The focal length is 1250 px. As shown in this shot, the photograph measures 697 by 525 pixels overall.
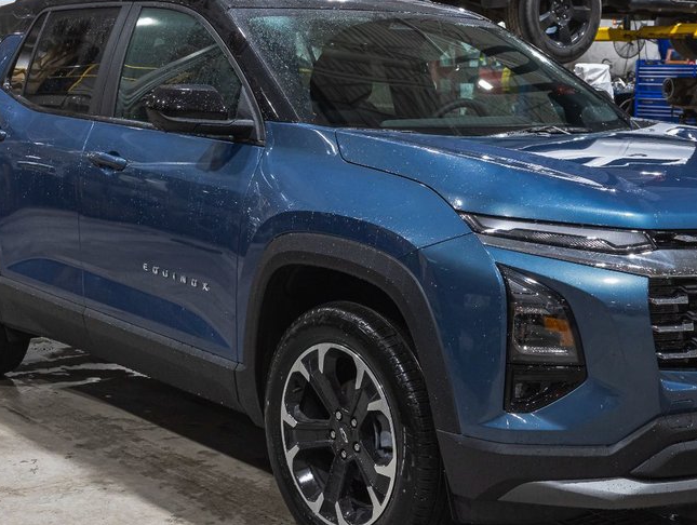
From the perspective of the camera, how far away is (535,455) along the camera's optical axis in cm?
305

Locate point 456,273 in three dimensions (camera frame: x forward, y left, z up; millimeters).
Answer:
(3082, -266, -28)

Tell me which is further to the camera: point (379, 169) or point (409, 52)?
point (409, 52)

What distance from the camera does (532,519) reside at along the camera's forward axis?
321cm

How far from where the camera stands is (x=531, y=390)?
3067mm

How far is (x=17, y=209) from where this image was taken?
4.90m

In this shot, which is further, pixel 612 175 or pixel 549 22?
pixel 549 22

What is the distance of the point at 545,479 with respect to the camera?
3067mm

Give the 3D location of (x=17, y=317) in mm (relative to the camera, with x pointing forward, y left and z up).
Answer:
(5059, 1318, -218)

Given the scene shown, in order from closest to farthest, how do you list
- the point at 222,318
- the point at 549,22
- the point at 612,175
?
the point at 612,175
the point at 222,318
the point at 549,22

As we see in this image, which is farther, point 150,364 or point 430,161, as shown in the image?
point 150,364

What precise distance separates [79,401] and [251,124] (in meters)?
1.99

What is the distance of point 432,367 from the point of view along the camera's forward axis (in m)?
3.16

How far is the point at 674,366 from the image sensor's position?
3.01m

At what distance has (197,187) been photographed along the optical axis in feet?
13.0

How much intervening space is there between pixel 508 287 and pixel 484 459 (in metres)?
0.43

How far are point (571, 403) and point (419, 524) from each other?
58 centimetres

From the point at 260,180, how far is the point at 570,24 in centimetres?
616

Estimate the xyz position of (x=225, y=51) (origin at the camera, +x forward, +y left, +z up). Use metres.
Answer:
(4.08, 0.40, 0.68)

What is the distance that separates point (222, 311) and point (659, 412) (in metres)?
1.47

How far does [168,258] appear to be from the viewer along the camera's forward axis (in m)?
4.07

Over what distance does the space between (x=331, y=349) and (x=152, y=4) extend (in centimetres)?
165

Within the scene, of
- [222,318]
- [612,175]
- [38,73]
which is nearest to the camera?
[612,175]
